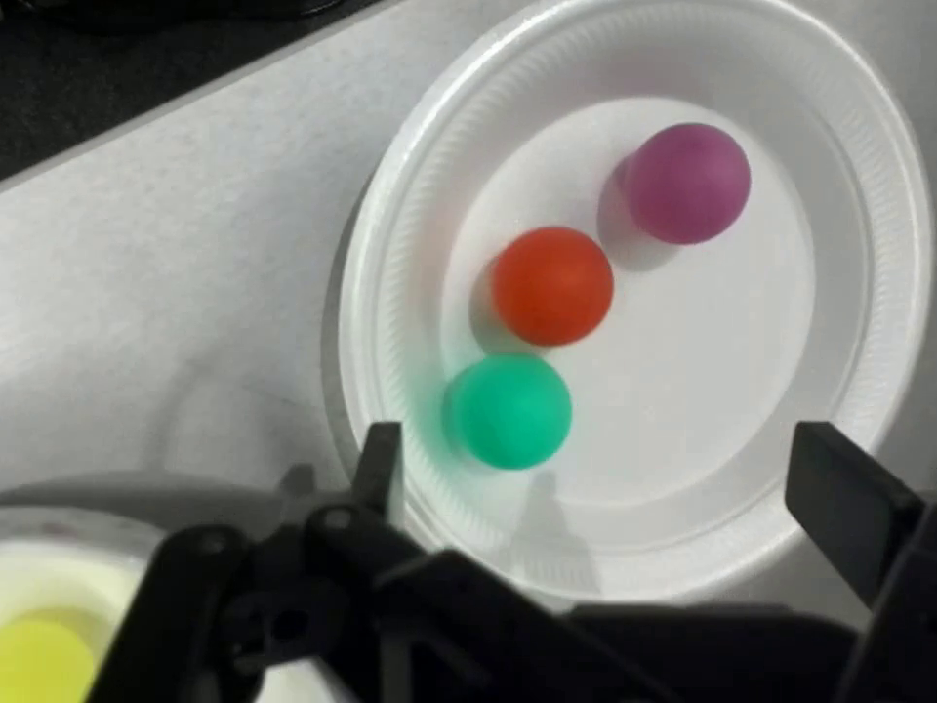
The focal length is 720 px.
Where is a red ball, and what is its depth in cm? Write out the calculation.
Position in the image: (552, 286)
Edges: (502, 325), (600, 249)
Size in the image = √((600 − 502)² + (325 − 249)²) = 124 px
True size ≈ 4.0 cm
Distance from the camera = focal length × true size / size in the image = 720 × 4.0 / 124 = 23.2 cm
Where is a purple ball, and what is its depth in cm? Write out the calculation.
Position in the image: (689, 184)
Edges: (647, 139), (724, 230)
Size in the image = √((724 − 647)² + (230 − 139)²) = 119 px
True size ≈ 3.8 cm
Distance from the camera = focal length × true size / size in the image = 720 × 3.8 / 119 = 23.0 cm
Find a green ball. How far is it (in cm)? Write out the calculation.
Position in the image: (511, 411)
Edges: (507, 353), (507, 470)
Size in the image = 470 − 353 = 117 px
True size ≈ 3.8 cm
Distance from the camera = focal length × true size / size in the image = 720 × 3.8 / 117 = 23.4 cm
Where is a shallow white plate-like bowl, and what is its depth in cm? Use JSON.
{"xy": [889, 244], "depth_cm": 26.1}
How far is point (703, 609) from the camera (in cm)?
9.7
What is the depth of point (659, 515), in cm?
28.1
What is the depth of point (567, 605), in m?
0.26
